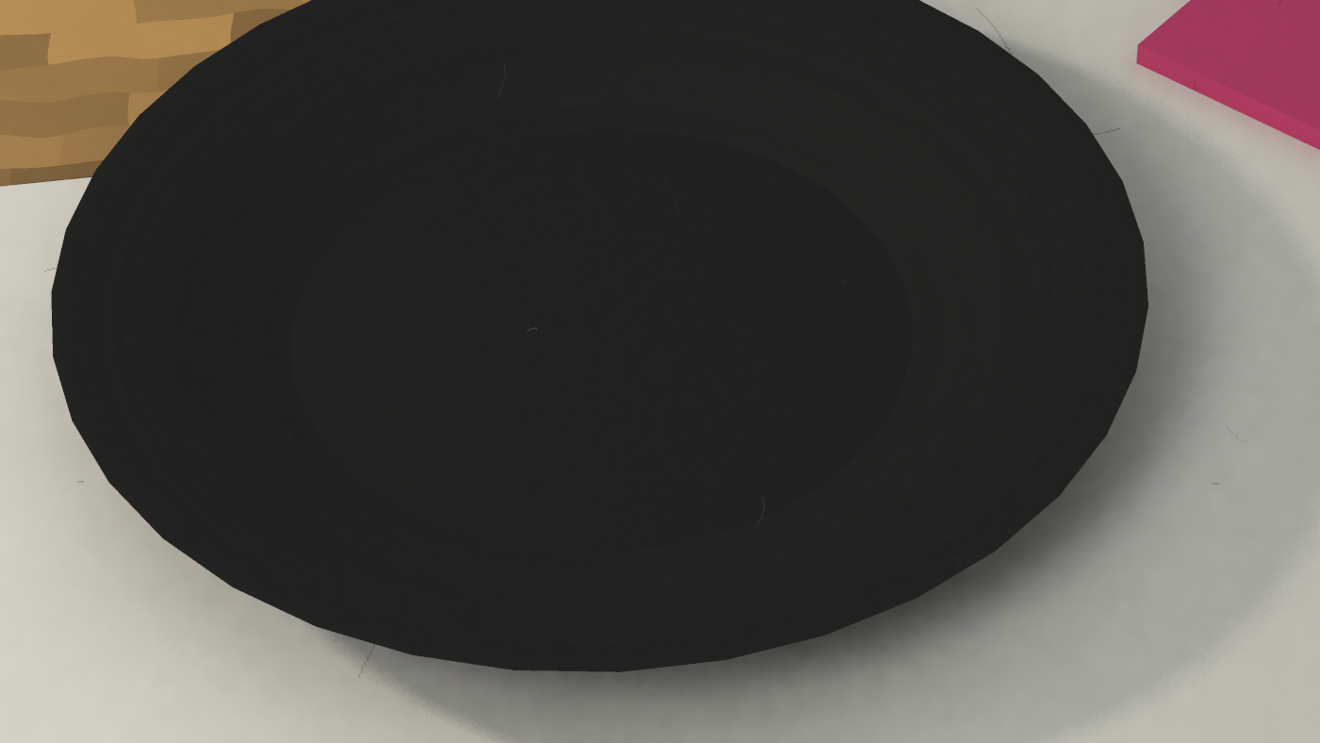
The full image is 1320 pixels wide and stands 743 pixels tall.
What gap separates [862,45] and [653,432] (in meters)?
0.144

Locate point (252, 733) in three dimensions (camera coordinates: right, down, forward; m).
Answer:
(-0.093, 0.082, 0.869)

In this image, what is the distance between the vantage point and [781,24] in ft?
3.365

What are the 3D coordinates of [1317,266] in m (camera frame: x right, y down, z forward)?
(0.168, -0.027, 0.977)

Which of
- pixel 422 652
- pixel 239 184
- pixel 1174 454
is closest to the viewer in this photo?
pixel 422 652

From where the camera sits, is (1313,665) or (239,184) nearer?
(1313,665)

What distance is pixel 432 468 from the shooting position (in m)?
0.924

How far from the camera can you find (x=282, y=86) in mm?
1009

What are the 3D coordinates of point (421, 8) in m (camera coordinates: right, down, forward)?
(-0.064, -0.097, 1.029)

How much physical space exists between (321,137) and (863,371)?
163 millimetres

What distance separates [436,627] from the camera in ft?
2.833

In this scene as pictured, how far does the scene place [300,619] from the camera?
860 mm

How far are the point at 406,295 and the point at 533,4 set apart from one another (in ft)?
0.350

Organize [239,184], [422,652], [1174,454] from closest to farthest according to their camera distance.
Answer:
[422,652] < [1174,454] < [239,184]

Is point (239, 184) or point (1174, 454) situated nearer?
point (1174, 454)

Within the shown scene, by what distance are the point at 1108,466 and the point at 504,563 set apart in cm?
14.9

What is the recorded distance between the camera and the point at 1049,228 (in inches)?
37.91

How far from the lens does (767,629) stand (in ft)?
2.814

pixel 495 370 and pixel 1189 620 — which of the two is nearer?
pixel 1189 620

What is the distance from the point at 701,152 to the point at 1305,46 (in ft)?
0.549

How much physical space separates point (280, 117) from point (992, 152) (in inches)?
7.34

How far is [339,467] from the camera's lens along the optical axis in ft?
3.031

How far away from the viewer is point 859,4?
102.3cm
